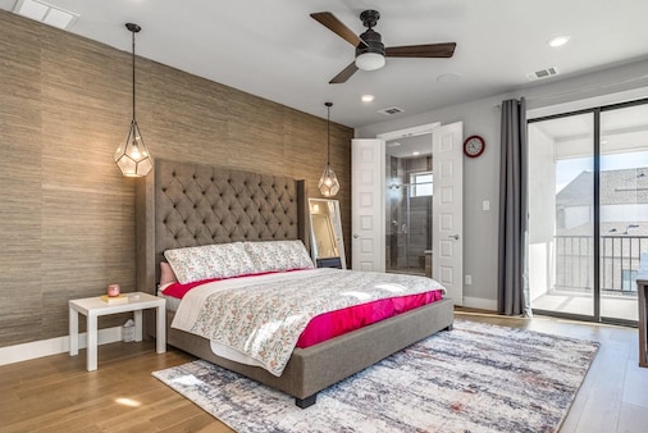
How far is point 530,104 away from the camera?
4294 mm

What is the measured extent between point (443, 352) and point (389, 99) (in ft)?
10.6

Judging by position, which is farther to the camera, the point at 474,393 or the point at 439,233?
the point at 439,233

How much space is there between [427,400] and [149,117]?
3512 millimetres

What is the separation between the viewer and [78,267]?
325 centimetres

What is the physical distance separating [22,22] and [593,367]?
5120 millimetres

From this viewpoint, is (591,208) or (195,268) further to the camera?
(591,208)

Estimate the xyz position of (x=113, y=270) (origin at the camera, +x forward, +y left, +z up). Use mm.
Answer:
(3451, 1920, -508)

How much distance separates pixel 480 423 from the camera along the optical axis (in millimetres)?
1843

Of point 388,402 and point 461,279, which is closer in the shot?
point 388,402

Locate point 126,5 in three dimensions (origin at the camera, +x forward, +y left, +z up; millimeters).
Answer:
(2894, 1465, 1564)

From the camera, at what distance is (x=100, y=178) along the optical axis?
342cm

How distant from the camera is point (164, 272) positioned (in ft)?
11.5

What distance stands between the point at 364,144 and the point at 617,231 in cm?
344

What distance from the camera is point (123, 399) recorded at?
2.25m

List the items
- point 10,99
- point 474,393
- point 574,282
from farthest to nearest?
point 574,282, point 10,99, point 474,393

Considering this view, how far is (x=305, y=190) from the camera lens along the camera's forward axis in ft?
16.2

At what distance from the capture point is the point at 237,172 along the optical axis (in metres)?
4.32

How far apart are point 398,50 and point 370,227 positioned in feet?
10.1

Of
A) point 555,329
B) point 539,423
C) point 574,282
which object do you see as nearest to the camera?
point 539,423

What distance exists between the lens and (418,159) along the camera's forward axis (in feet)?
20.9

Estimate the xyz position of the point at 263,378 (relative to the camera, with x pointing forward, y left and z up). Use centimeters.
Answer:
(229, 38, -103)

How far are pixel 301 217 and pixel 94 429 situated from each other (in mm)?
3344
